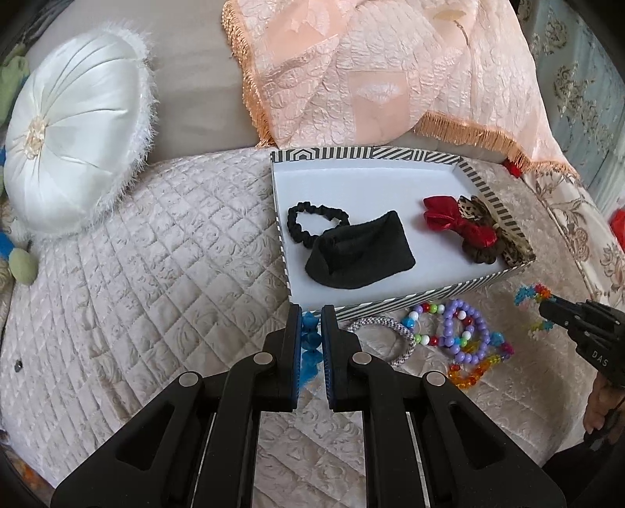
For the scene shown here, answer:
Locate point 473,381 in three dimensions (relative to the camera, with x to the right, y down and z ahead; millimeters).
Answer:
(153, 117, 163)

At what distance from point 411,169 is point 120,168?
45.0 cm

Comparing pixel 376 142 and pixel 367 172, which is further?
pixel 376 142

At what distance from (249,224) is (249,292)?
89 mm

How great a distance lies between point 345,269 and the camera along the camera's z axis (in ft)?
0.635

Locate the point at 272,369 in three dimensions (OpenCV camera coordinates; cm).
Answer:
(-1.2, 3.8, 7.3)

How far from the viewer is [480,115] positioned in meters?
0.334

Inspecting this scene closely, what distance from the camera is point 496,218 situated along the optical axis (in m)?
0.262

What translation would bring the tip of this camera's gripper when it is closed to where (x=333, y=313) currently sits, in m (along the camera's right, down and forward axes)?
(0.012, -0.007, -0.018)

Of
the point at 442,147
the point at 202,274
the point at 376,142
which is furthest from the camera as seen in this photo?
the point at 442,147

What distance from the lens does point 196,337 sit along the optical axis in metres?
0.194

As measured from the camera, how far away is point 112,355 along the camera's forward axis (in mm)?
167

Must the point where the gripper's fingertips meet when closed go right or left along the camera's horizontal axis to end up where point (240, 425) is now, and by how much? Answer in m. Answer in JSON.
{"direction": "left", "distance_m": 0.018}

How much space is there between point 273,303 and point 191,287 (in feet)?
0.292

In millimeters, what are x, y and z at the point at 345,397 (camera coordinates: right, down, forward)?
(12, 45, 66)

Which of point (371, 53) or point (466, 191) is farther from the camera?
point (466, 191)

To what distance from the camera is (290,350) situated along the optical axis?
3.30 inches

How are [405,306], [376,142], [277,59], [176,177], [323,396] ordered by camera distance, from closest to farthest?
[323,396]
[405,306]
[277,59]
[176,177]
[376,142]

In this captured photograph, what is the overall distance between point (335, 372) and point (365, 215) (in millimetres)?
233

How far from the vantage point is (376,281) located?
0.223 meters

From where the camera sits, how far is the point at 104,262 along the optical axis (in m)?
0.230

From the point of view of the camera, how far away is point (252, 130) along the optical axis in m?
0.386

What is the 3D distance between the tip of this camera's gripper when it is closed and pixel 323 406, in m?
0.091

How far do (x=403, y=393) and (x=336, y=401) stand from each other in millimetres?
23

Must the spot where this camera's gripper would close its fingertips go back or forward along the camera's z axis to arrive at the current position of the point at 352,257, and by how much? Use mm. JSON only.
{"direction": "forward", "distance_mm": 67}

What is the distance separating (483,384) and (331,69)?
18.57 inches

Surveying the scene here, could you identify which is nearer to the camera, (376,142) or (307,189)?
(307,189)
